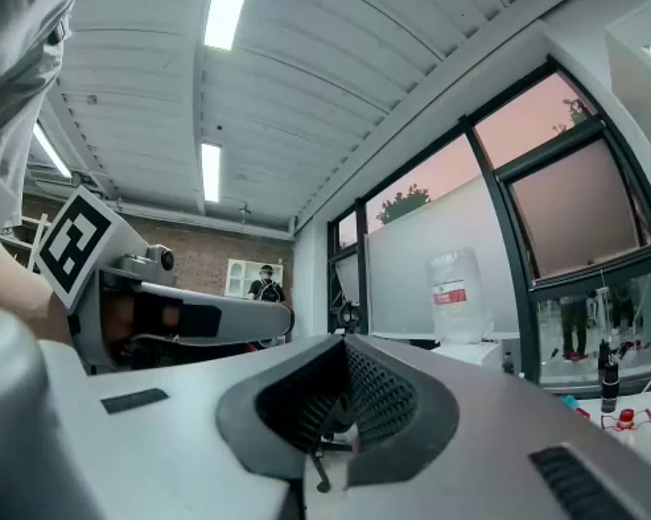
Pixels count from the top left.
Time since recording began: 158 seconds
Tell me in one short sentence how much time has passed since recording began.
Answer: 158 seconds have passed since recording began.
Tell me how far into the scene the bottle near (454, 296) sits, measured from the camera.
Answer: 0.80m
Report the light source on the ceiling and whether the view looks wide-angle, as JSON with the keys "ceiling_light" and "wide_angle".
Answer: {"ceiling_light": "long bright fixtures", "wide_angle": true}
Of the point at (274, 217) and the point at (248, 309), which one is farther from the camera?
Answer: the point at (274, 217)
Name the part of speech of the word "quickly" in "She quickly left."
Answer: It is an adverb.
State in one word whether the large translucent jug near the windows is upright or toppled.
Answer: Upright
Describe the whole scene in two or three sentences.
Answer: A wide-angle view looks across an indoor room with a white ceiling, long bright light fixtures and a brick wall at the back. Grey gripper-like equipment fills the foreground, with a black-and-white square marker on the left. Tall dark-framed windows line the right side, with a large translucent jug in front of them and a person in dark clothing standing in the background.
